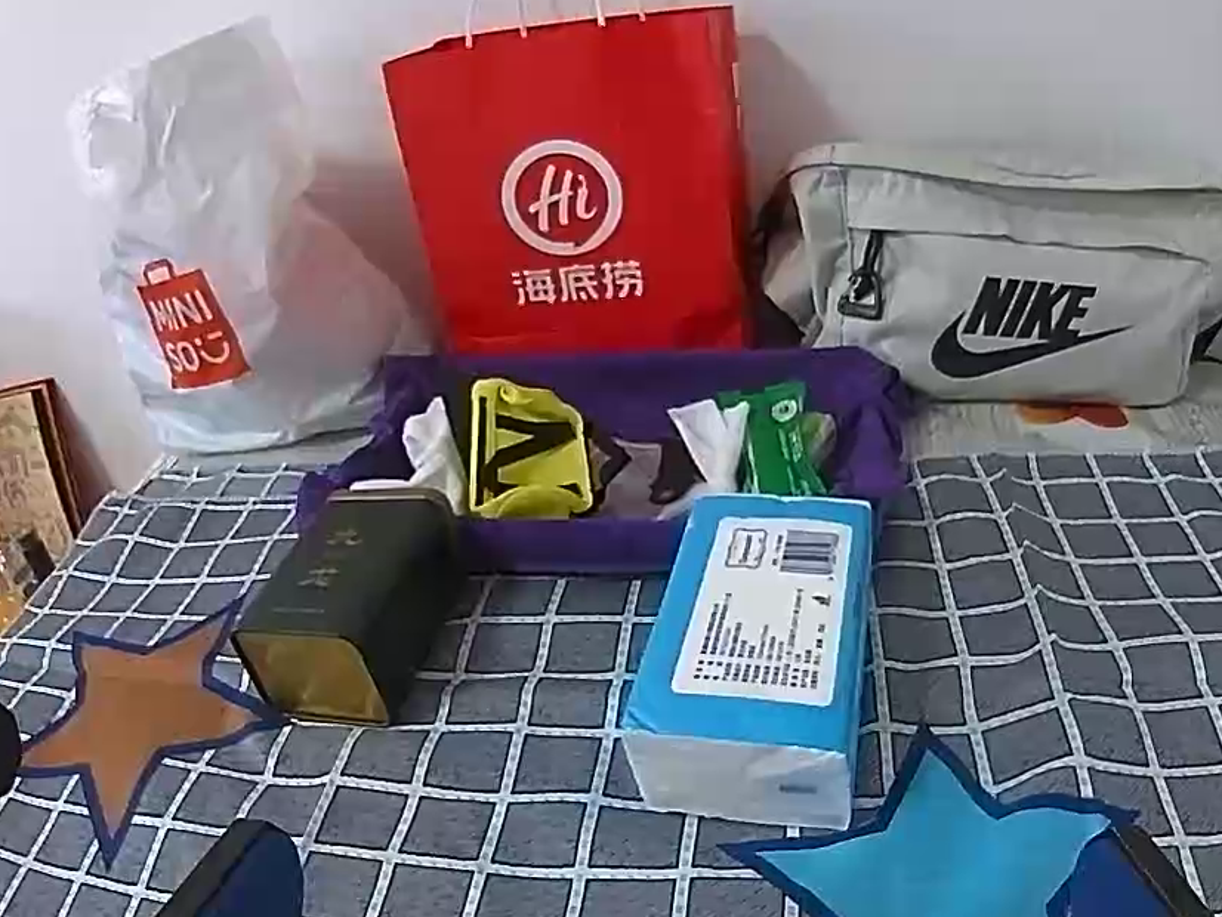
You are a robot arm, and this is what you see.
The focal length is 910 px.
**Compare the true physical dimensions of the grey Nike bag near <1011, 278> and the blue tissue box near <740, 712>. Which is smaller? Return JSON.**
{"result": "blue tissue box"}

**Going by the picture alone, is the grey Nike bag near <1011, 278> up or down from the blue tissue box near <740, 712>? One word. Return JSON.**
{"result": "up"}

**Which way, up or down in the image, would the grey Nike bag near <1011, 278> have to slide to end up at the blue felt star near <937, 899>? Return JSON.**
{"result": "down"}

